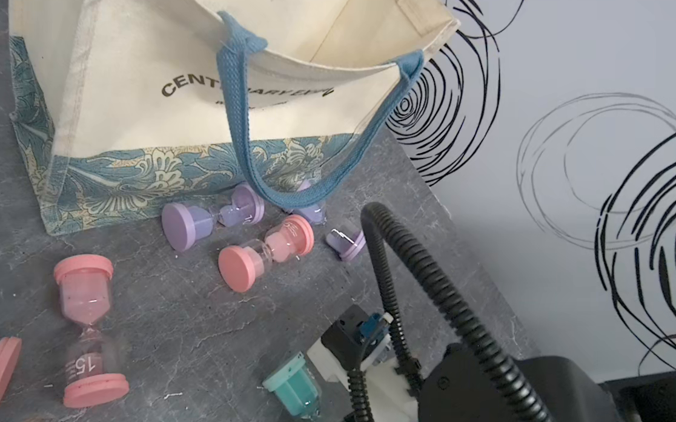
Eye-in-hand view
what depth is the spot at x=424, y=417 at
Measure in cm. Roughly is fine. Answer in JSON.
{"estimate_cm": 21}
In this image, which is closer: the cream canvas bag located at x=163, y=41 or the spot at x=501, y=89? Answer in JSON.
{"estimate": "cream canvas bag located at x=163, y=41"}
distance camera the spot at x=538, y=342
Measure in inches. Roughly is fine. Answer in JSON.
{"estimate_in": 28}
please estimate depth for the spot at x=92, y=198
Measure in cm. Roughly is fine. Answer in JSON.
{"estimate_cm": 31}
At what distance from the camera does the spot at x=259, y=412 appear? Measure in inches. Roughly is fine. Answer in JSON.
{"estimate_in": 13}
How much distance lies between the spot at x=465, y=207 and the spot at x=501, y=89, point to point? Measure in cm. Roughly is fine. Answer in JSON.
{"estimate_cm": 18}
